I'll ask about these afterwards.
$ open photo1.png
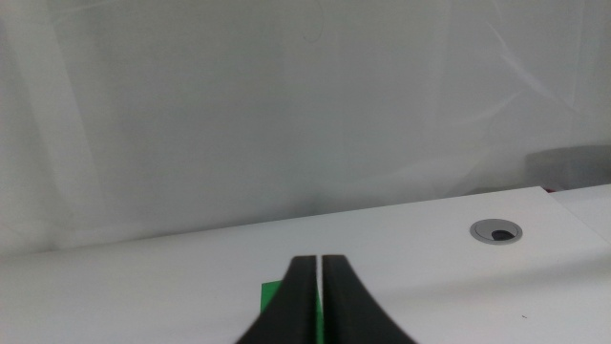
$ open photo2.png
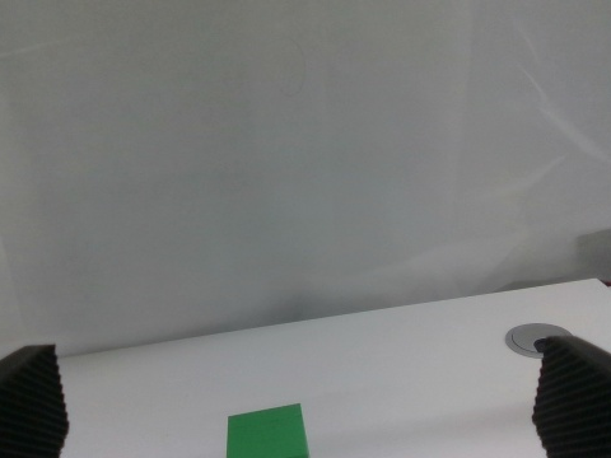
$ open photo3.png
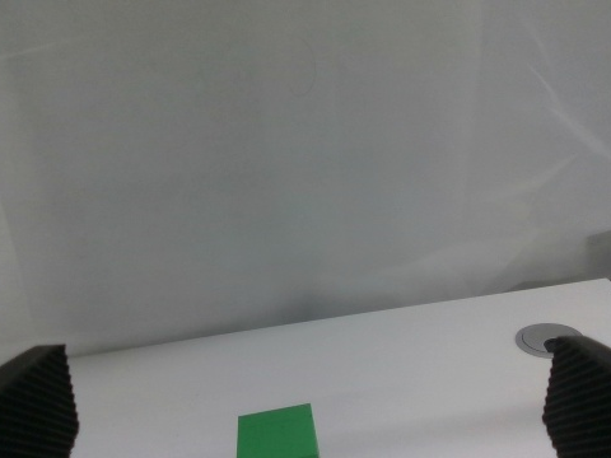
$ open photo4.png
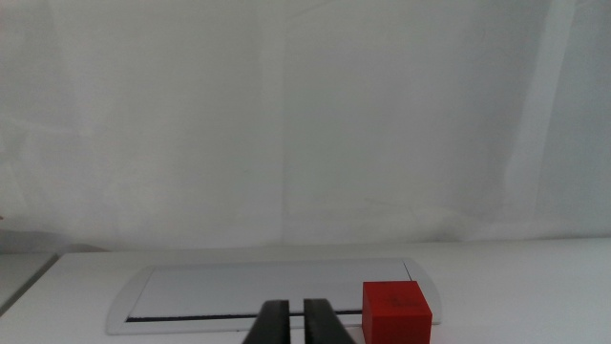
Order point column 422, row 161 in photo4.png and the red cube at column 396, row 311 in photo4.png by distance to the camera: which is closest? It's the red cube at column 396, row 311 in photo4.png.
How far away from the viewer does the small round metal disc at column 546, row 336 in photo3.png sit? Roughly 52.7 centimeters from the viewpoint.
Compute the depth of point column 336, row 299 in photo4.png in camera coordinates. Point column 336, row 299 in photo4.png sits about 44.7 centimeters away.
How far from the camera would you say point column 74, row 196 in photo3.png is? It's about 55.9 centimeters away.
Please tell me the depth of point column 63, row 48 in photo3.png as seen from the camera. 51.4 centimeters.
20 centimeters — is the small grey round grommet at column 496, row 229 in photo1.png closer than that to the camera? nope
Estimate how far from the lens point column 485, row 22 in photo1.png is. It's 55.6 centimeters away.
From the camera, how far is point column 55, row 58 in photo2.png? The camera is 50.9 centimeters from point column 55, row 58 in photo2.png.
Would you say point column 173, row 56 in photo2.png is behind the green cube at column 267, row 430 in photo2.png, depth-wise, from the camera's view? yep
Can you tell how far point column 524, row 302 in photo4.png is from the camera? Around 44.0 centimeters.
